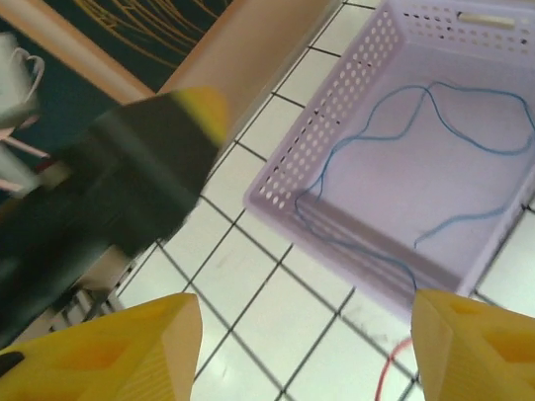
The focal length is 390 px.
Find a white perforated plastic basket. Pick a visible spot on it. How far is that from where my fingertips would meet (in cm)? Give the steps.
Where the fingertips would meet: at (306, 312), depth: about 9.3 cm
White perforated plastic basket: at (391, 191), depth: about 46.0 cm
Forward = object depth - fingertip depth = 46.0 - 9.3 = 36.7 cm
Right of the fingertips: about 10.8 cm
Down from the fingertips: about -0.7 cm
Distance = sqrt(forward^2 + right^2 + down^2) = sqrt(36.7^2 + 10.8^2 + (-0.7)^2) = 38.3 cm
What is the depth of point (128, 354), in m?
0.064
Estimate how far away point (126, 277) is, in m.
0.609
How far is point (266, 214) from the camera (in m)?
0.429
